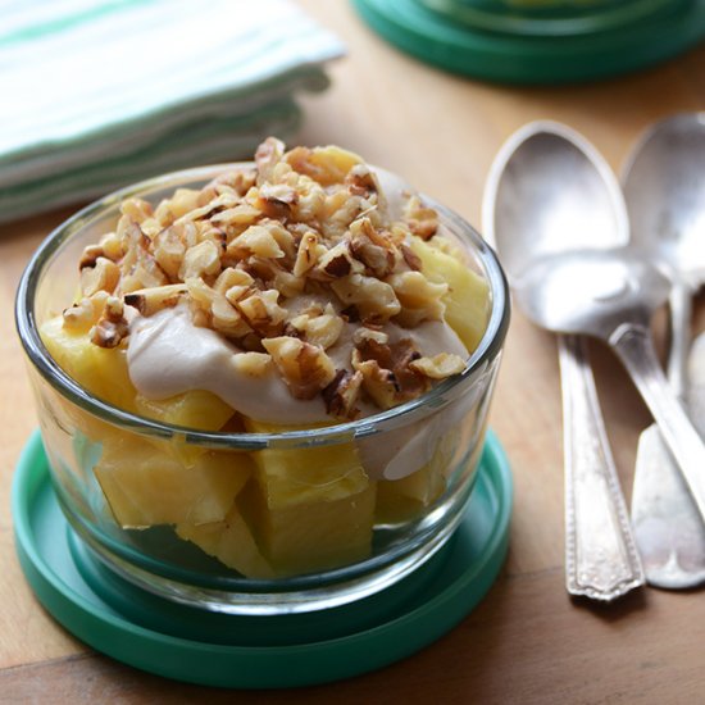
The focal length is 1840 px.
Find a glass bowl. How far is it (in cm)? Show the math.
Position in the image: (292, 530)
Endpoints: (39, 418), (465, 503)
Apparent size = sqrt((465 - 39)^2 + (503 - 418)^2) = 434 px
Physical size: about 9.5 cm
Depth = focal length * physical size / apparent size = 1840 * 9.5 / 434 = 40.3 cm
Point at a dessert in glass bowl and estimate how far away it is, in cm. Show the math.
Position in the image: (263, 377)
Endpoints: (40, 419), (505, 327)
Apparent size = sqrt((505 - 40)^2 + (419 - 327)^2) = 474 px
Physical size: about 10.3 cm
Depth = focal length * physical size / apparent size = 1840 * 10.3 / 474 = 40.0 cm
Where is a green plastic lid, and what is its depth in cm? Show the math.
Position in the image: (255, 636)
Endpoints: (36, 594), (478, 597)
Apparent size = sqrt((478 - 36)^2 + (597 - 594)^2) = 442 px
Physical size: about 10.1 cm
Depth = focal length * physical size / apparent size = 1840 * 10.1 / 442 = 42.0 cm
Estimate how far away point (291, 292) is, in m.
0.40
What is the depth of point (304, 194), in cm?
42.0
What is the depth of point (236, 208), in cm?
41.5
